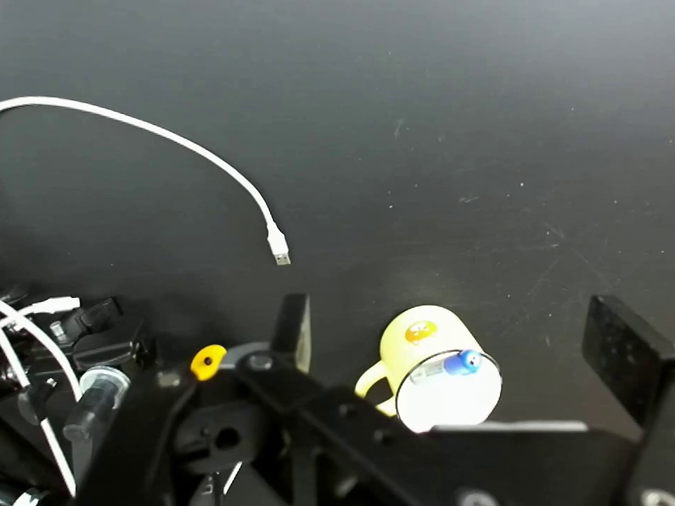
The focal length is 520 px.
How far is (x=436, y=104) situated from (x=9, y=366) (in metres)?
0.388

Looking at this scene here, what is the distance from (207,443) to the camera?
4.43 inches

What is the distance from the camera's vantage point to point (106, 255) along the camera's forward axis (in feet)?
1.408

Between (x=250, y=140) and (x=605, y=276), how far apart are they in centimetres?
37.4

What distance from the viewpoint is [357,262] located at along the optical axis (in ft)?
1.531

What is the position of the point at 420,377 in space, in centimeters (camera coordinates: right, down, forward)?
(6.9, 10.3, 42.3)

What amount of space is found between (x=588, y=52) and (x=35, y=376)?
49.7 cm

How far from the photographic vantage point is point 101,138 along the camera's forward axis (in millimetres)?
392

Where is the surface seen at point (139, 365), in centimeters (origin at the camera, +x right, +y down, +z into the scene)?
(-14.4, 8.2, 38.1)

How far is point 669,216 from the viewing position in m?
0.496

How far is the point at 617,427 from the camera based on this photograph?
617mm

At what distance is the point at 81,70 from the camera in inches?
14.61

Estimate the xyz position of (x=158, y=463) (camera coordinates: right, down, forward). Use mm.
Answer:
(-29, 35, 86)

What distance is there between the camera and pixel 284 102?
400mm

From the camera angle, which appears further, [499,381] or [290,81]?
[499,381]

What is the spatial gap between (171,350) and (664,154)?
1.597 feet

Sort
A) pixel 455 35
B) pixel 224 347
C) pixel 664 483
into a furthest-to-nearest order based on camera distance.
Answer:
1. pixel 224 347
2. pixel 455 35
3. pixel 664 483

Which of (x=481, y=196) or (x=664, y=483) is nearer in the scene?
(x=664, y=483)

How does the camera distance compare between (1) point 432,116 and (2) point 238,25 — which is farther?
(1) point 432,116

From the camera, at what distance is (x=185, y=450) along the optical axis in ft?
0.347

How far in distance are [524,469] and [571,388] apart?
0.557 metres

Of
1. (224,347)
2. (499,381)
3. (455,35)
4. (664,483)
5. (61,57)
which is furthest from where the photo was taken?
(224,347)

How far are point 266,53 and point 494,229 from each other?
251mm
